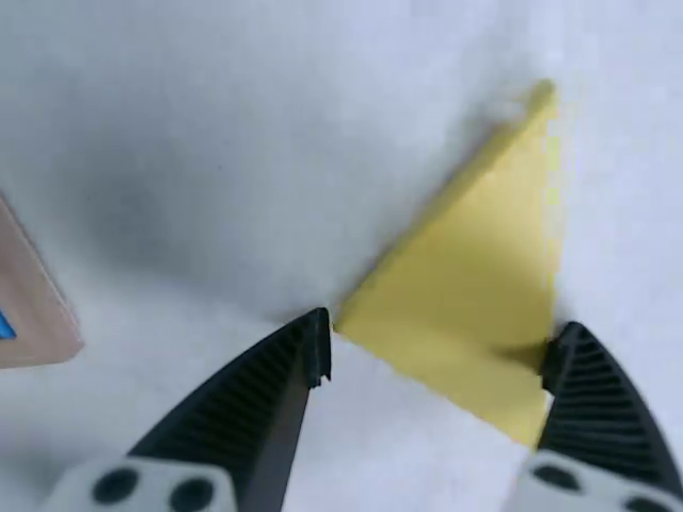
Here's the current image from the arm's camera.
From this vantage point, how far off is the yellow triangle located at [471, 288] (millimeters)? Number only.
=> 131
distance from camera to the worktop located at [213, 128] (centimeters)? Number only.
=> 11.2
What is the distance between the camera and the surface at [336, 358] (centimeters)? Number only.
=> 15.2
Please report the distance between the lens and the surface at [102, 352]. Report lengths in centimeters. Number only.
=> 15.5
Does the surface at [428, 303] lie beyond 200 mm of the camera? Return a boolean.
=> False
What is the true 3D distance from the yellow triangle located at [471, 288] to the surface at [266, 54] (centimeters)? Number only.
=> 7.8
